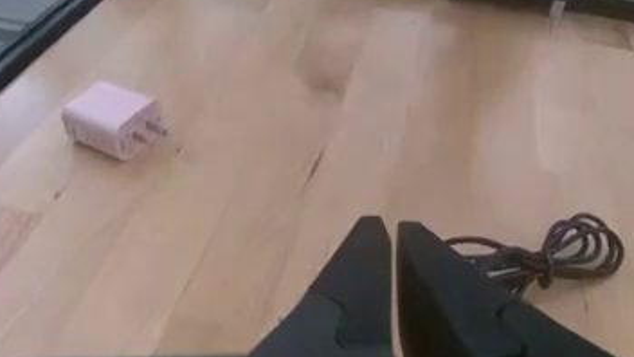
[INFO] deeper of the point at <393, 22> and the pink block near <116, 119>: the point at <393, 22>
[INFO] farther one between the point at <182, 242> and the point at <134, 53>: the point at <134, 53>
[INFO] the point at <406, 0> distance to camera: 0.548 meters
[INFO] the pink block near <116, 119> distance from the point at <182, 242>: 0.091 meters
[INFO] estimated depth of the point at <546, 163>: 0.389 meters
[INFO] measured depth of the point at <307, 253>: 0.323 meters
[INFO] the point at <307, 253> distance from the point at <67, 49>: 0.268 meters
[INFO] Distance (the point at <134, 53>, the point at <406, 0>): 0.253 meters
